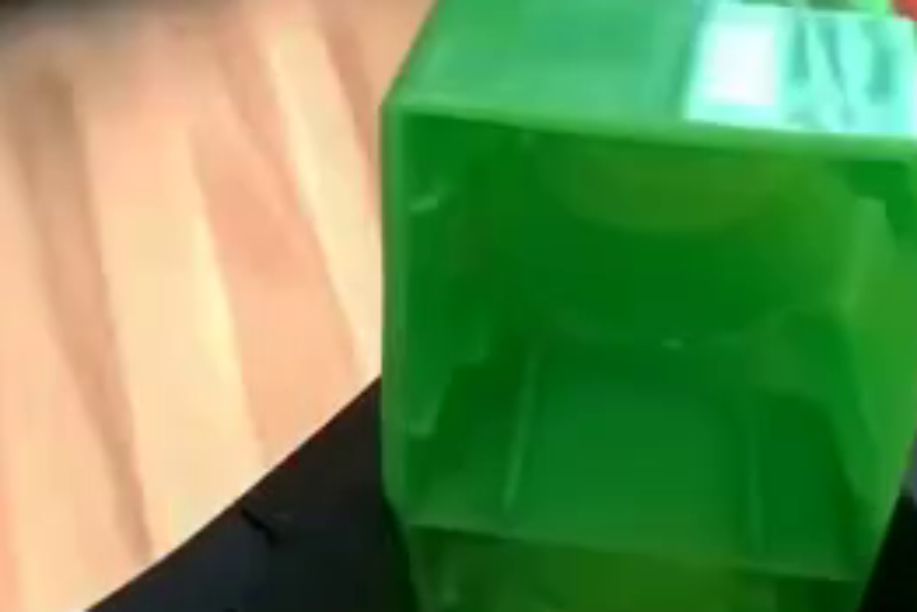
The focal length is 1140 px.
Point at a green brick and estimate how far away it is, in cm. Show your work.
Position in the image: (659, 316)
Endpoints: (387, 351), (910, 425)
Size in pixels = √((910 - 387)² + (425 - 351)²) = 528 px
Physical size ≈ 3.3 cm
Depth = focal length × physical size / size in pixels = 1140 × 3.3 / 528 = 7.1 cm
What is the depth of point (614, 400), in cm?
7.4
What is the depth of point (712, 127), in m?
0.065
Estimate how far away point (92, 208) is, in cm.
49.0
